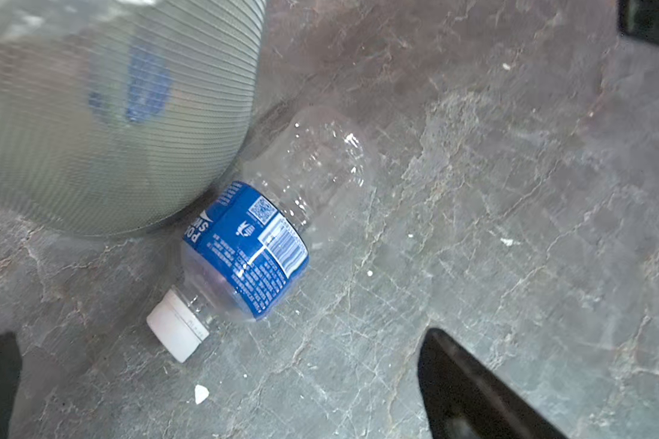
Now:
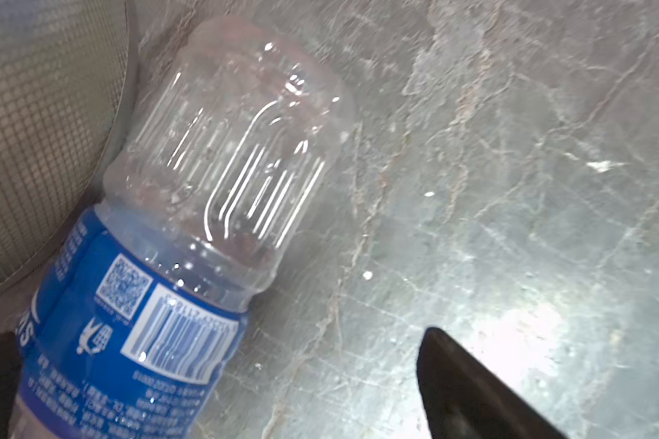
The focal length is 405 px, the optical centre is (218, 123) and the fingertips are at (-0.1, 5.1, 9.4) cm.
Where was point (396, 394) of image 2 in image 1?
[379, 345]
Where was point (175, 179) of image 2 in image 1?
[291, 171]
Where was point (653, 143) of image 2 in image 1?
[537, 236]
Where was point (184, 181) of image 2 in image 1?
[295, 173]
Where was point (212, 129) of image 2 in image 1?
[308, 155]
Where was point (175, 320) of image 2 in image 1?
[283, 232]
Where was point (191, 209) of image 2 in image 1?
[299, 184]
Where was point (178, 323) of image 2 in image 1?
[285, 235]
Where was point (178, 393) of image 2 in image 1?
[277, 272]
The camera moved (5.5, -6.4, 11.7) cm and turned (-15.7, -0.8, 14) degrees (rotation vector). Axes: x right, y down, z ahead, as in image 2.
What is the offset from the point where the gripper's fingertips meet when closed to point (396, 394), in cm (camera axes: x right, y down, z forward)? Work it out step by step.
In image 1: (379, 345)
Lens distortion: small
Without the rotation = (379, 345) rotated by (15.7, 0.8, -14) degrees = (403, 178)
Parallax in y = 178 - 394 = -216 px
Pixels from centre = 178 - 123 = 55 px
Depth = (focal length × move down - pixels from centre × move ahead) / parallax = (405 × (-6.4) - 55 × 11.7) / (-216) = (-2592 - 643.5) / (-216) = -3235.5 / (-216) = 15.0 cm
Right of the camera ≈ 6.6 cm
Down from the camera ≈ 9.4 cm
From the fingertips = (right, down, depth) - fingertips = (6.6, 9.4, 15.0) - (-0.1, 5.1, 9.4) = (6.7, 4.3, 5.6) cm
Would the fingertips close on that exact spot? no
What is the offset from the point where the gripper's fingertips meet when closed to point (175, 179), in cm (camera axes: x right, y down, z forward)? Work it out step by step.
In image 1: (291, 171)
Lens distortion: small
Without the rotation = (291, 171) rotated by (15.7, 0.8, -14) degrees = (294, 40)
Parallax in y = 40 - 179 = -139 px
Pixels from centre = 40 - 123 = -83 px
Depth = (focal length × move down - pixels from centre × move ahead) / parallax = (405 × (-6.4) - (-83) × 11.7) / (-139) = (-2592 - (-971.1)) / (-139) = -1620.9 / (-139) = 11.7 cm
Right of the camera = (x - centre x) × depth / focal length = (175 - 218) × 11.7 / 405 = -1.2 cm
Down from the camera = (y - centre y) × depth / focal length = (179 - 123) × 11.7 / 405 = 1.6 cm
From the fingertips = (right, down, depth) - fingertips = (-1.2, 1.6, 11.7) - (-0.1, 5.1, 9.4) = (-1.1, -3.5, 2.3) cm
Would the fingertips close on that exact spot? no
